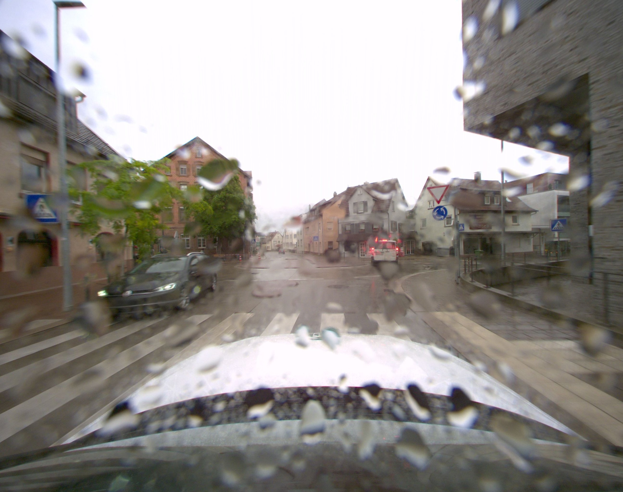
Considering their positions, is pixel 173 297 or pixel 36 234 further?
pixel 36 234

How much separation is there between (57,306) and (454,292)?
15.7m

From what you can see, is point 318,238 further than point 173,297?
Yes

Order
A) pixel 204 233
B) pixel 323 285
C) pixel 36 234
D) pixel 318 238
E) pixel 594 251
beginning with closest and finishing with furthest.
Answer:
pixel 594 251, pixel 323 285, pixel 36 234, pixel 204 233, pixel 318 238

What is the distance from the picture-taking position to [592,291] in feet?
17.9

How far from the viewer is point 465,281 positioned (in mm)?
8225

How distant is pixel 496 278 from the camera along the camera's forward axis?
38.7ft

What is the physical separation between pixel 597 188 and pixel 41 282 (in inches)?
715

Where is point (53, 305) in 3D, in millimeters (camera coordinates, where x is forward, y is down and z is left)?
(9896, 2550, 11133)

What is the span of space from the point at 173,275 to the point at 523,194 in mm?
46348

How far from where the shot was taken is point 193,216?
2702cm

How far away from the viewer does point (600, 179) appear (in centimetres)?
536

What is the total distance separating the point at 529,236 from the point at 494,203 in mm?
6352

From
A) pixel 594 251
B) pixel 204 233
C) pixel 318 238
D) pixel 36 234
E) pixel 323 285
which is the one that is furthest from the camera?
pixel 318 238

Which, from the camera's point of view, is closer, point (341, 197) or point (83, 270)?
point (83, 270)

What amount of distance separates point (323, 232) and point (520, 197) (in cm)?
2722

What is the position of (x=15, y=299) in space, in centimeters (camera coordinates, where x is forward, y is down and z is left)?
(838, 196, 1078)

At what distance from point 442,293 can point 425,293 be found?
1.71ft

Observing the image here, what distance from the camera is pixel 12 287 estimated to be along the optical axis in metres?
8.30

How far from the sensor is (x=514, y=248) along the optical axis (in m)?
28.6

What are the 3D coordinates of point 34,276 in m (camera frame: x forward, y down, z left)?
(9.05, 1.23, 10.93)

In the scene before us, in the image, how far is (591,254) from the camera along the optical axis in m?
5.46

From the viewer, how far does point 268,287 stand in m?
8.31
